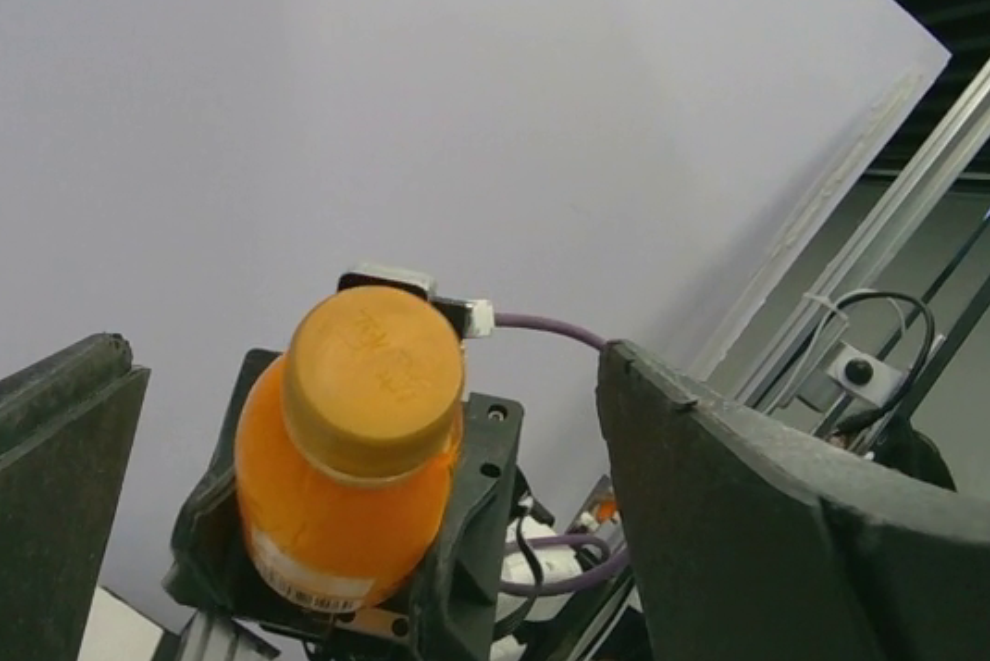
I need to know whether the bottle at (346, 426) is less than 2 inches from the hand's fingertips.
Answer: yes
